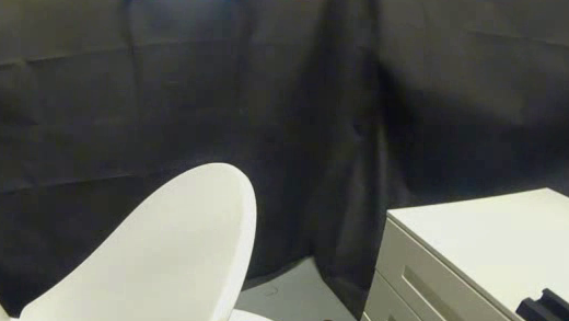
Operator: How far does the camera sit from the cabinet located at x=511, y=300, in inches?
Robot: 12.2 inches or so.
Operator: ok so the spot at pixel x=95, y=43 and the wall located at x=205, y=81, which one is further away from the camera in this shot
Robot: The wall located at x=205, y=81 is further away.
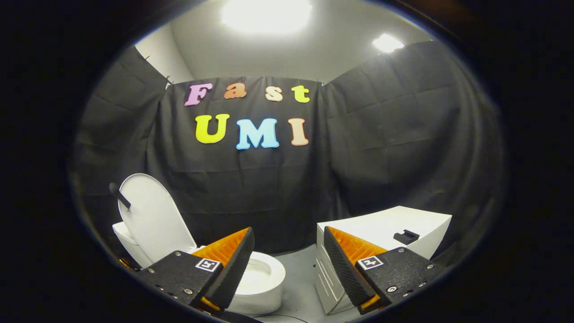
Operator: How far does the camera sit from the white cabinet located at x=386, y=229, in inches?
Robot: 15.1 inches or so.
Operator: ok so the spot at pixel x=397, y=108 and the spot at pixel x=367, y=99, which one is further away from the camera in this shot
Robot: The spot at pixel x=367, y=99 is further away.
